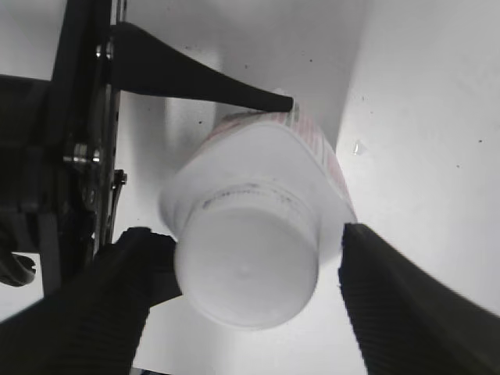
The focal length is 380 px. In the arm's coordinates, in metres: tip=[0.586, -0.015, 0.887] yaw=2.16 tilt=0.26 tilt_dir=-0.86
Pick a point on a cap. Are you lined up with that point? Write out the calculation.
Cap: pixel (246, 269)
Where the gripper would land: (248, 253)
Gap right in the image ≈ 0.003 m
Gap up in the image ≈ 0.006 m, ignoring height (the point only appears below the landing spot because of the viewpoint)
Image right, in the arm's axes = (cos(yaw), sin(yaw)) = (cos(2.16), sin(2.16)) = (-0.556, 0.831)
Image up, in the arm's axes = (-sin(yaw), cos(yaw)) = (-0.831, -0.556)
Move = gap right × image right + gap up × image up = 0.003 × (-0.556, 0.831) + 0.006 × (-0.831, -0.556) = (-0.007, -0.001) m
Goal = tip + move = (0.586, -0.015) + (-0.007, -0.001) = (0.579, -0.016) m
Distance to move = √((-0.007)² + (-0.001)²) = 0.007 m
Lined up (within 0.02 m)? 0.007 < 0.02, so yes
